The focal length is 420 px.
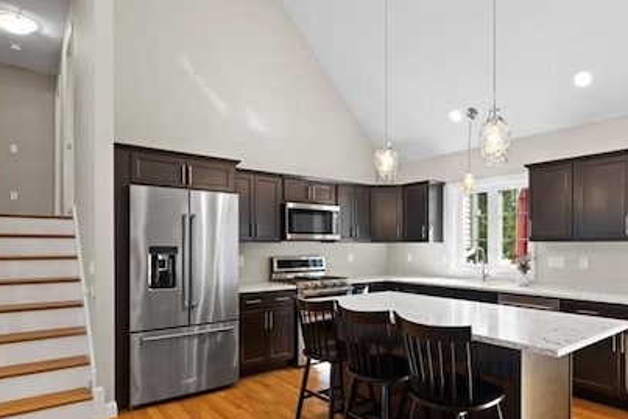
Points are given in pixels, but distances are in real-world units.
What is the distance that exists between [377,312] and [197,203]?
7.62ft

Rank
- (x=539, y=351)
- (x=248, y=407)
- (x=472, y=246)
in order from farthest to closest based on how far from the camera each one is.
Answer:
(x=472, y=246) → (x=248, y=407) → (x=539, y=351)

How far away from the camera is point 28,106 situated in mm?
7580

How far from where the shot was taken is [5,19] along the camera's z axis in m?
5.86

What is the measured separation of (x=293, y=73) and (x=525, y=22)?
9.74 ft

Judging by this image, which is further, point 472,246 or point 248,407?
point 472,246

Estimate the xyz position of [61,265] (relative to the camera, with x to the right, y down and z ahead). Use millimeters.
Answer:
(-2450, 578, 4405)

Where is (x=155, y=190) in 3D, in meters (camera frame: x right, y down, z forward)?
(-1.36, -0.14, 3.89)

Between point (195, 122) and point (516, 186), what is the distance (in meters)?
3.83

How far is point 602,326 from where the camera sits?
6.95 ft

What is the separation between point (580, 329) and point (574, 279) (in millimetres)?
2452

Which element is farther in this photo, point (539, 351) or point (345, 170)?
point (345, 170)

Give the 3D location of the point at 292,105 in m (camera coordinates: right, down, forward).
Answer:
(-0.25, -1.36, 5.80)

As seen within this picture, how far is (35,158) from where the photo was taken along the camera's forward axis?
7559 mm

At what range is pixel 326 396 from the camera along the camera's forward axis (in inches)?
130

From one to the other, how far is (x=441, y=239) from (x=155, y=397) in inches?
154

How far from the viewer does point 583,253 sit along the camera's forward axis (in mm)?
4054

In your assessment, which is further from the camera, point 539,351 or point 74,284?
point 74,284

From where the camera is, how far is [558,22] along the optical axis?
367 centimetres

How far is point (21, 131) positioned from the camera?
24.6 ft

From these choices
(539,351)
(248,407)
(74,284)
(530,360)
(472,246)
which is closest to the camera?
(539,351)

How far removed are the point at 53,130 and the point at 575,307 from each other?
323 inches

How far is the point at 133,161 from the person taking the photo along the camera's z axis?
12.9 ft
